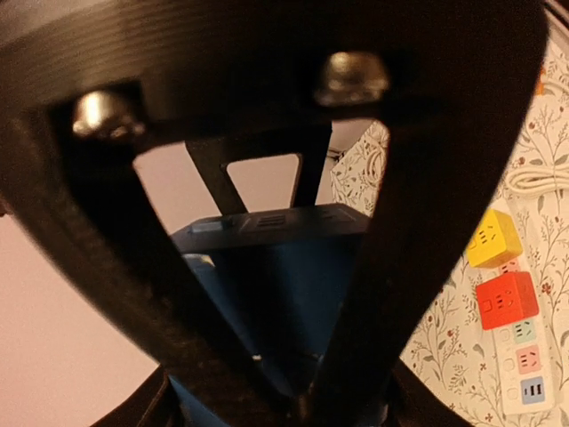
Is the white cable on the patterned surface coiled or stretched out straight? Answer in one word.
Coiled
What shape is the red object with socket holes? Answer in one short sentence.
It is shaped like a cube.
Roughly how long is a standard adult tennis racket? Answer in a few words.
About 69 cm (27 inches)
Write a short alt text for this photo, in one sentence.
A close-up of a black gripper beside a floral-patterned surface with a power strip and colourful plug adapters.
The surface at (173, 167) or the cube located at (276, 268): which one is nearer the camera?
The cube located at (276, 268).
